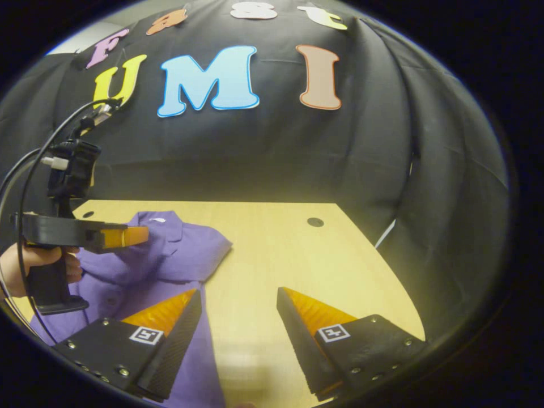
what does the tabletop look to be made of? It looks like light wood or a wood-look laminate.
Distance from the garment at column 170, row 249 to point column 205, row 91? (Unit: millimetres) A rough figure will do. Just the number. 549
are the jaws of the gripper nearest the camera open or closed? They're open, with a clear gap between them.
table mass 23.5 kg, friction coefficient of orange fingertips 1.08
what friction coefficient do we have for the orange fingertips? The fingertips' friction coefficient is 1.08.
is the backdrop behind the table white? No, it's black.
